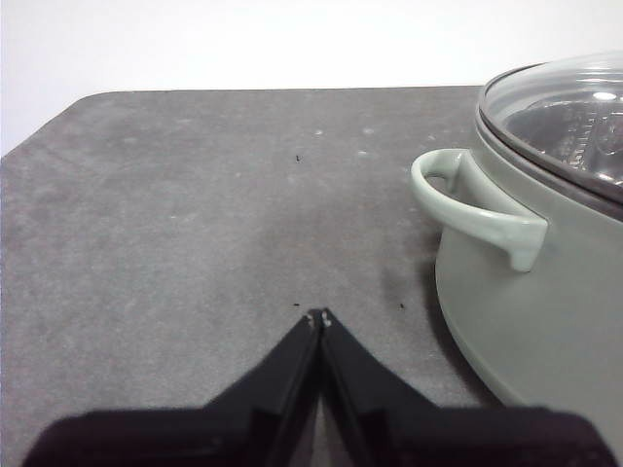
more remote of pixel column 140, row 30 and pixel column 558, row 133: pixel column 140, row 30
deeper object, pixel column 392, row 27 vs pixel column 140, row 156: pixel column 392, row 27
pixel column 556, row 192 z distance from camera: 164 millimeters
